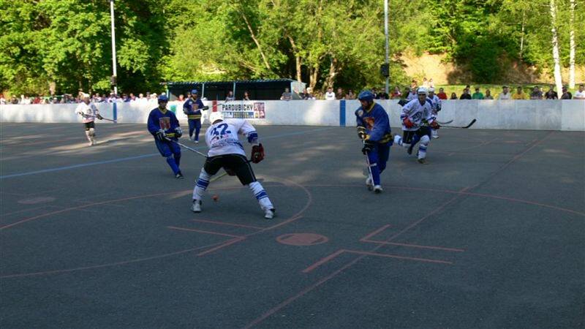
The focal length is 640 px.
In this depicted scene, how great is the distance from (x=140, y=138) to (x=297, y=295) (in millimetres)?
19290

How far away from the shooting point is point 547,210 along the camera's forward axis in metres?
9.35

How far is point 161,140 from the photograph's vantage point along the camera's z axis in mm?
13656

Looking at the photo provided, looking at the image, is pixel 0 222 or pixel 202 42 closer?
pixel 0 222

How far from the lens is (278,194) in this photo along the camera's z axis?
36.4ft

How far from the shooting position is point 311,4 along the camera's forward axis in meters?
39.3

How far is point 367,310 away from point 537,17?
124 feet

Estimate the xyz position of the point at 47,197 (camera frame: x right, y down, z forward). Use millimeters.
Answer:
(-4246, 578, 11117)

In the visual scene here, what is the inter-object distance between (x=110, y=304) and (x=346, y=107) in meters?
23.9

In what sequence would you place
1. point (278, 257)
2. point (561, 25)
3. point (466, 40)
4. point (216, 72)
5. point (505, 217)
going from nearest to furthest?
point (278, 257) → point (505, 217) → point (561, 25) → point (216, 72) → point (466, 40)

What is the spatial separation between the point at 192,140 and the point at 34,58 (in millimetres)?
32687

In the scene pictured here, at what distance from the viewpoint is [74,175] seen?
14.0 m

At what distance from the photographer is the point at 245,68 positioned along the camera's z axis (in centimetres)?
4434

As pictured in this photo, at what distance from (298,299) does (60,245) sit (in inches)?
141

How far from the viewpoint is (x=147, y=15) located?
5556cm

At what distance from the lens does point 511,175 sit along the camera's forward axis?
12.7 m

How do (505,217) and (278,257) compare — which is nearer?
(278,257)

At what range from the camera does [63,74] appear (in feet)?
162

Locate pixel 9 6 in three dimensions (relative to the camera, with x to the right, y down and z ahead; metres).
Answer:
(-21.28, -11.89, 48.09)

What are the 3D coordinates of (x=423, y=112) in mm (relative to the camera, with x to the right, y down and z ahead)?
(3040, -1218, 14914)

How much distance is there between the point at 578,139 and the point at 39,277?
720 inches

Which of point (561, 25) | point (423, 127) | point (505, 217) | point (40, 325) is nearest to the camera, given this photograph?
point (40, 325)

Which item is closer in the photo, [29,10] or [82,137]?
[82,137]
